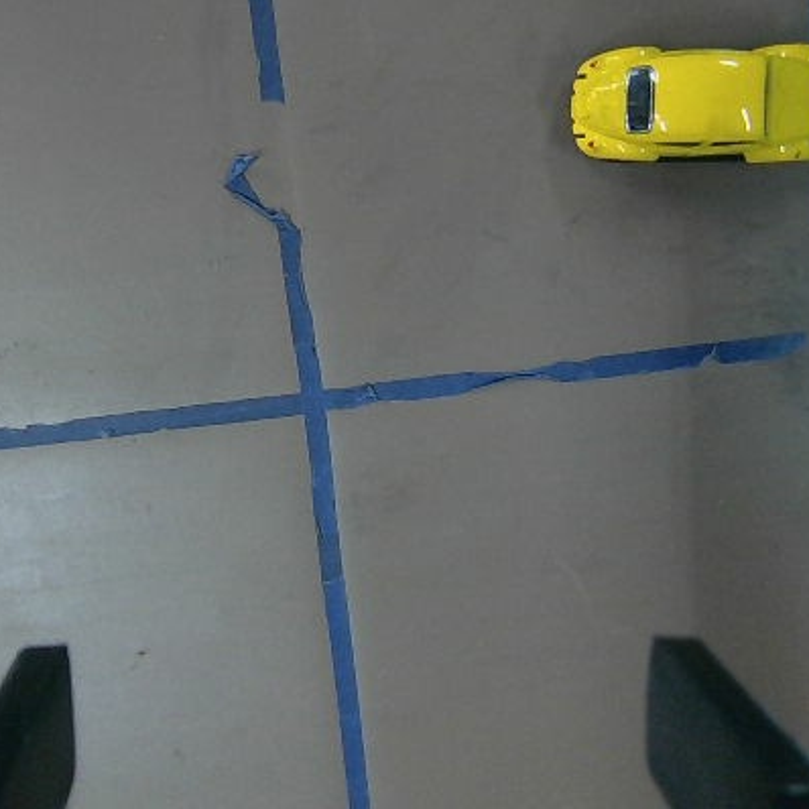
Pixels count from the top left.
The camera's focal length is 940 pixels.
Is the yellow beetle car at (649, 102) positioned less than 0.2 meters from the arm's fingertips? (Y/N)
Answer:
N.
